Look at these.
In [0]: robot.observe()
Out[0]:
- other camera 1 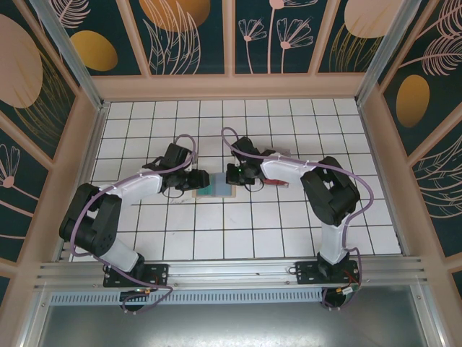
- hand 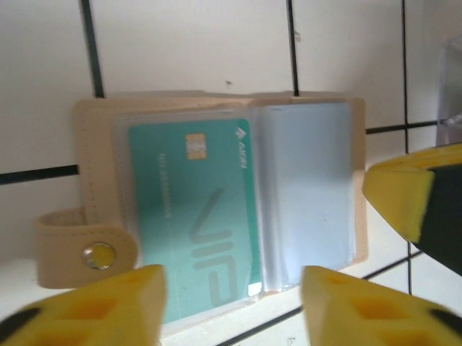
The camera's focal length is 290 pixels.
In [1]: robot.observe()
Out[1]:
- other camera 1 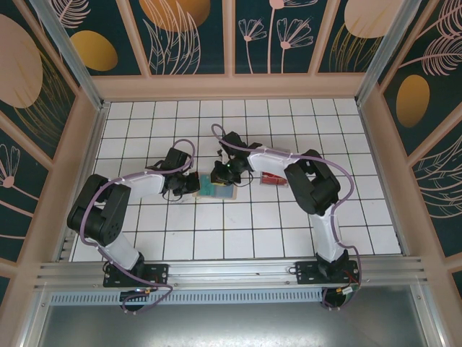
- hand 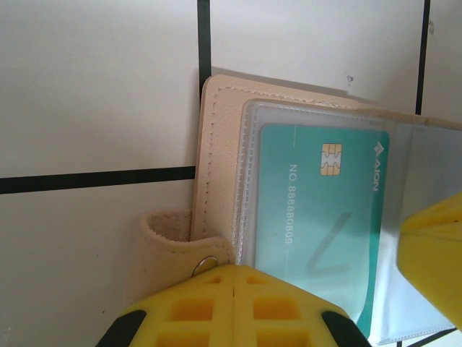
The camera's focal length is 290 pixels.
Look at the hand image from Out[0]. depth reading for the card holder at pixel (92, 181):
11.2 centimeters
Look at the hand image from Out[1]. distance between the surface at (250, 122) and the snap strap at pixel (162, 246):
4.6 centimeters
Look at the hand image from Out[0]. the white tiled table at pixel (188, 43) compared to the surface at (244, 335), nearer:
the white tiled table at pixel (188, 43)
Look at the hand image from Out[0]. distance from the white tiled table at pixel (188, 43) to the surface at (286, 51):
5.5 centimeters
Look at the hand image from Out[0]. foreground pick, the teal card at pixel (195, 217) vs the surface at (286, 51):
the teal card at pixel (195, 217)
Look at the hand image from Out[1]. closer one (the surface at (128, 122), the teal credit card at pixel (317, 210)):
the surface at (128, 122)
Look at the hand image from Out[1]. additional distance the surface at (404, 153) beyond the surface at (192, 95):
3.4 centimeters
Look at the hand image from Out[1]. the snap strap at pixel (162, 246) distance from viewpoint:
7.6 centimeters
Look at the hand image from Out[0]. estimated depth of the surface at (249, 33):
14.0 centimeters
